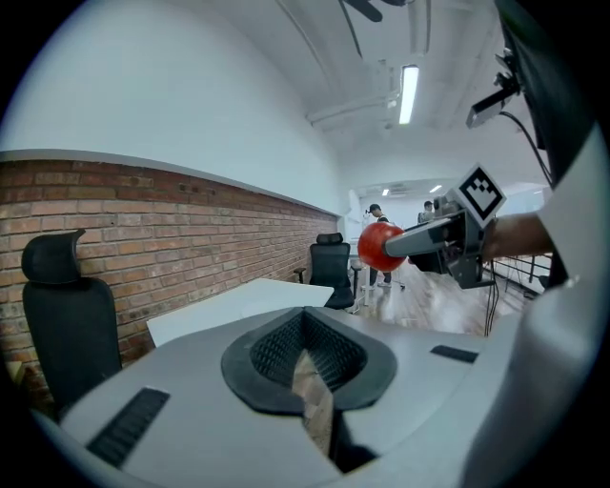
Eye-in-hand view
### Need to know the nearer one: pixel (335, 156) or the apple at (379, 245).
It looks like the apple at (379, 245) is nearer.

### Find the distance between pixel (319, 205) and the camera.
About 1.89 m from the camera.

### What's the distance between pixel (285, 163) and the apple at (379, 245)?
1.25 m

